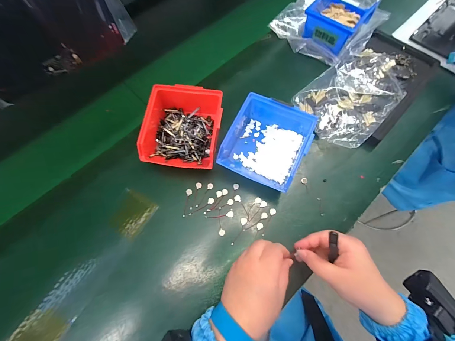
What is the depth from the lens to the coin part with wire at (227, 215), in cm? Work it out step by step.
Edges: (204, 216), (234, 215)
Actual size across the line of sight ~ 4.8 cm
Size in the image = sqrt((234 - 204)**2 + (216 - 215)**2) = 30 px
Focal length ~ 220 px
Distance from the camera = focal length * actual size / size in the image = 220 * 4.8 / 30 = 35.2 cm
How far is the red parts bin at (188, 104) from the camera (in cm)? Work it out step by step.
Edges: (140, 125), (220, 125)
Actual size across the line of sight ~ 13.9 cm
Size in the image = 220 - 140 = 80 px
Distance from the camera = focal length * actual size / size in the image = 220 * 13.9 / 80 = 38.2 cm
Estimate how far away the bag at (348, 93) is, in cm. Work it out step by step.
Edges: (315, 128), (395, 64)
Actual size across the line of sight ~ 19.8 cm
Size in the image = sqrt((395 - 315)**2 + (128 - 64)**2) = 102 px
Distance from the camera = focal length * actual size / size in the image = 220 * 19.8 / 102 = 42.7 cm
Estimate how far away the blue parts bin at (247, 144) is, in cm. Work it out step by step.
Edges: (284, 104), (248, 179)
Actual size across the line of sight ~ 14.1 cm
Size in the image = sqrt((284 - 248)**2 + (179 - 104)**2) = 83 px
Distance from the camera = focal length * actual size / size in the image = 220 * 14.1 / 83 = 37.4 cm
